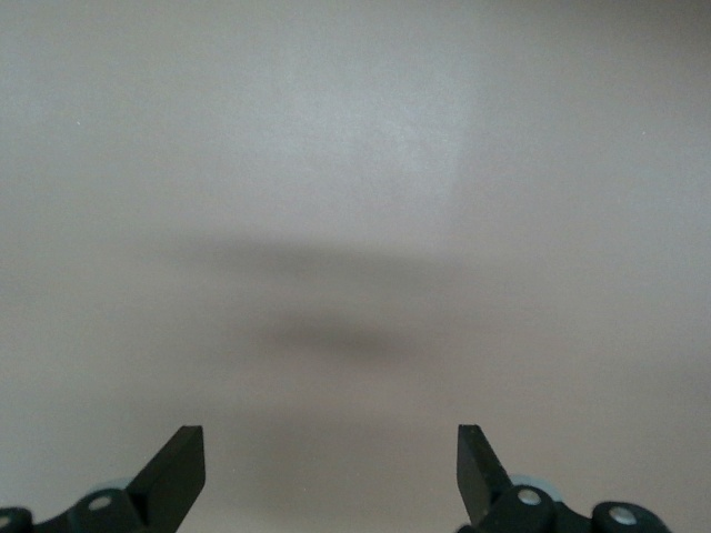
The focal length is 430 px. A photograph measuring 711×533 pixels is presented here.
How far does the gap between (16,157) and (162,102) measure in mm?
159

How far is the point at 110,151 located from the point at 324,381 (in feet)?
1.072

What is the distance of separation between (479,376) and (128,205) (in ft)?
1.377

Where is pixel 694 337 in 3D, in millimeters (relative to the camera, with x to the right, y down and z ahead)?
(380, 74, 483)

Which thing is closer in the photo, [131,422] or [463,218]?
[463,218]

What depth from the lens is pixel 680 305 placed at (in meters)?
0.475

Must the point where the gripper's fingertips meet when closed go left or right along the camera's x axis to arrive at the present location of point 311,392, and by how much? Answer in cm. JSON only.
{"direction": "left", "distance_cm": 4.3}

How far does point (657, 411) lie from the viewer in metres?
0.500

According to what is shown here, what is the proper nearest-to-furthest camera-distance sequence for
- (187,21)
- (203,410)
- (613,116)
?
(187,21)
(613,116)
(203,410)

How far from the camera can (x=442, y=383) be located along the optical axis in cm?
48.6

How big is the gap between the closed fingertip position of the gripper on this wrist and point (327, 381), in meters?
0.324

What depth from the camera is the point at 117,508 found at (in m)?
0.101

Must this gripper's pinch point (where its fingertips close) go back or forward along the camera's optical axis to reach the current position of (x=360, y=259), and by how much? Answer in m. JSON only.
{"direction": "forward", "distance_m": 0.292}

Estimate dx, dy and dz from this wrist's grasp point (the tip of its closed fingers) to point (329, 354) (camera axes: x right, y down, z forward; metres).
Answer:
(-0.022, 0.030, 0.311)

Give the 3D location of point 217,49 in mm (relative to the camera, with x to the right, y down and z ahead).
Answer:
(-137, -215, 413)

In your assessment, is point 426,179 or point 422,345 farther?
point 422,345

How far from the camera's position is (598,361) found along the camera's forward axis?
0.486m

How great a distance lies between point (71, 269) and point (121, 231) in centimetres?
6.9

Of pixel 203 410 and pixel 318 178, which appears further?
pixel 203 410

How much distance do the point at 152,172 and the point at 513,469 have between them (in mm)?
523

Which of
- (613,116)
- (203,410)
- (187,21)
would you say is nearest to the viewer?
(187,21)

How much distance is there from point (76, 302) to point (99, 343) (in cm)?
5.0

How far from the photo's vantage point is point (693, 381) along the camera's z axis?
1.619ft

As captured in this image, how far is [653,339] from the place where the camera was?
482 millimetres

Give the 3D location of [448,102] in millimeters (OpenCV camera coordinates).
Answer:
(89, -168, 427)

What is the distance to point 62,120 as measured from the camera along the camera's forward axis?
422 millimetres

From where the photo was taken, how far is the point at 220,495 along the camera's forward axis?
0.507 m
